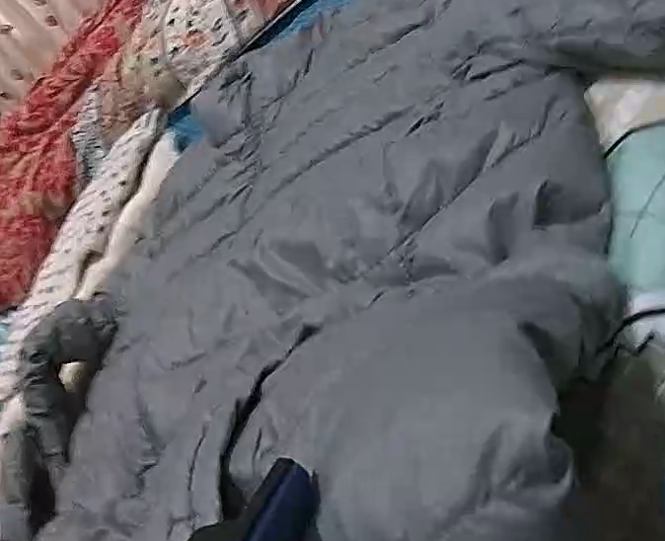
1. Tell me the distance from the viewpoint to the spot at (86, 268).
about 74.3 cm
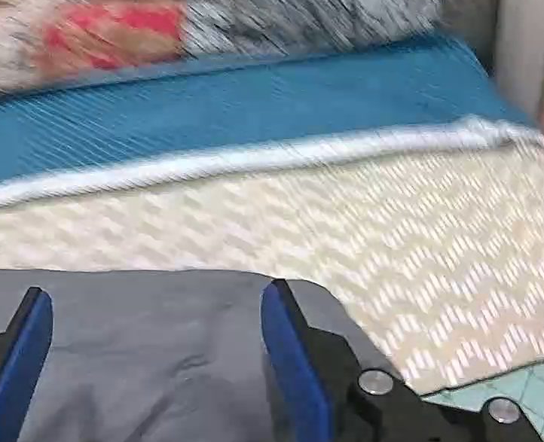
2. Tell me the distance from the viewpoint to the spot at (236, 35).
about 71.0 cm
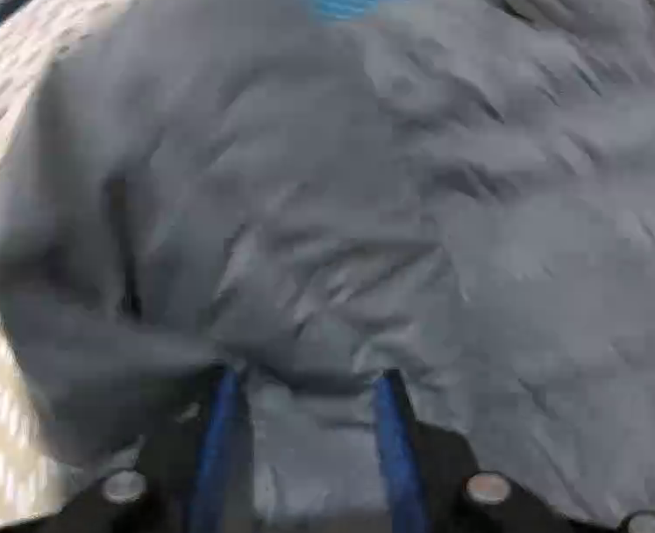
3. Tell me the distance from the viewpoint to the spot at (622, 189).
about 18.8 cm
